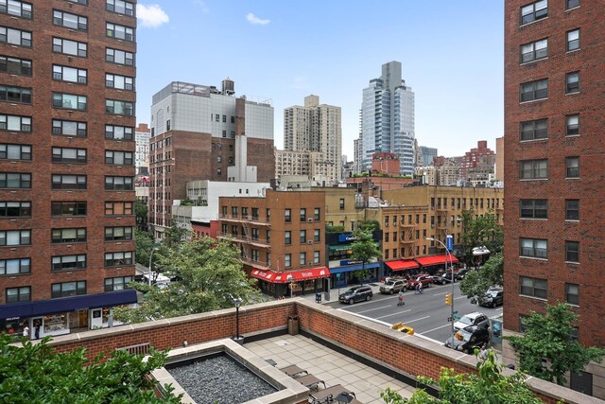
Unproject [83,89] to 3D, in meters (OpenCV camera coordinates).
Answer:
(-21.49, -11.05, 39.75)

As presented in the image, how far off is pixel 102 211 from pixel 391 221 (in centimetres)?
4028

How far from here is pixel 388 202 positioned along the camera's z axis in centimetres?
7275

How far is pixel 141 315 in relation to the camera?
87.3 feet

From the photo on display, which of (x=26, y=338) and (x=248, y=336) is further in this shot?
(x=248, y=336)

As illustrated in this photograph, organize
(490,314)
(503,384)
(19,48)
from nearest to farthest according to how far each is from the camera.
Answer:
(503,384)
(19,48)
(490,314)

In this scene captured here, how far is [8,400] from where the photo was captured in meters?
4.26

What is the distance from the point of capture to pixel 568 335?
20.7 meters

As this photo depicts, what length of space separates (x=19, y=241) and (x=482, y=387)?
137 ft

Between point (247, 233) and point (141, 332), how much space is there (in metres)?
45.9

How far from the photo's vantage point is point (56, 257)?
3809 centimetres

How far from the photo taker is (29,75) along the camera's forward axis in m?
36.9

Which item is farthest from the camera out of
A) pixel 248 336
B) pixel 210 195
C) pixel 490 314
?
pixel 210 195

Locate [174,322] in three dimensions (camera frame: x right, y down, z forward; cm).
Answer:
(-357, 334, 1127)

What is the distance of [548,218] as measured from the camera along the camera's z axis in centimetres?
2673

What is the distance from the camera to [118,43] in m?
42.2

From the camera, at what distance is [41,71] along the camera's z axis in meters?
37.4

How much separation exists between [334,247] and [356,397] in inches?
1859

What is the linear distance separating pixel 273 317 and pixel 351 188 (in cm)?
5037

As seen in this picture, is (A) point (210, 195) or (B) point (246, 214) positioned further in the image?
(A) point (210, 195)

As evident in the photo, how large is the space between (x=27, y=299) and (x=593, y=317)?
4410 cm

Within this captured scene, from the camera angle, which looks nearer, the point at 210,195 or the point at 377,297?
the point at 377,297

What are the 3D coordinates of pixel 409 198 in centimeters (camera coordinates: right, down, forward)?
(1837, -65, 6931)
